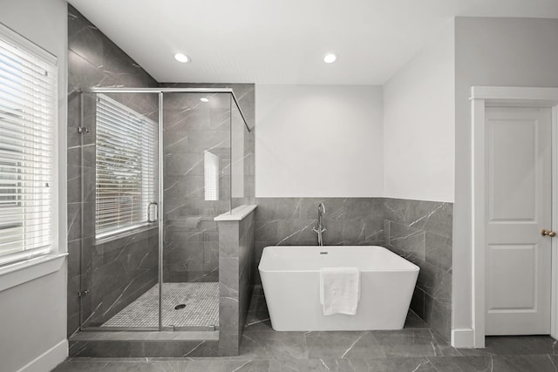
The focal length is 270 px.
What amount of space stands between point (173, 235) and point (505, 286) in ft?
9.25

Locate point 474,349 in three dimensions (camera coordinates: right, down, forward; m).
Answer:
(1.56, 1.30, 2.13)

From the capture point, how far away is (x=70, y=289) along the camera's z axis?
2.03 meters

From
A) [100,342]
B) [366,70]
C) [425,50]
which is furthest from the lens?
[366,70]

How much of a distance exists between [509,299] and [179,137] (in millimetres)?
3086

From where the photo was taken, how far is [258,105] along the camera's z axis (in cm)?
351

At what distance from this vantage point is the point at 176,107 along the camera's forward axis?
2199mm

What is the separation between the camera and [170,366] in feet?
6.40

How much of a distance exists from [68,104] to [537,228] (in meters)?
3.91

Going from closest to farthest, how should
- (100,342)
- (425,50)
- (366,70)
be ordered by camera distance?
(100,342), (425,50), (366,70)

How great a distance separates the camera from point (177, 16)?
2.15 metres

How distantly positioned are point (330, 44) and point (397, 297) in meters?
2.41

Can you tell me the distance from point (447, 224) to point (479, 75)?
4.06 ft

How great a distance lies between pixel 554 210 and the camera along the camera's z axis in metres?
2.24

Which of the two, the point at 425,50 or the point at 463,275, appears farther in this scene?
the point at 425,50

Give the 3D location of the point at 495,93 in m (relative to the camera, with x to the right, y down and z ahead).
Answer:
(1.73, -0.74, 2.14)

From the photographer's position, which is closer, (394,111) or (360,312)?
(360,312)

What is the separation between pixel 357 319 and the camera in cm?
240

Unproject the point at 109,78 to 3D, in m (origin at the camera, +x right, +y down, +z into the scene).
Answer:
(-1.58, -1.00, 2.50)

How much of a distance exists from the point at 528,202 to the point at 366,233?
1.67 meters

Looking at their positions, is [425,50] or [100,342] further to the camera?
[425,50]

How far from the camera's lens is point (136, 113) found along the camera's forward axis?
2.21 m

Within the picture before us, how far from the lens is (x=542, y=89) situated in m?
2.14
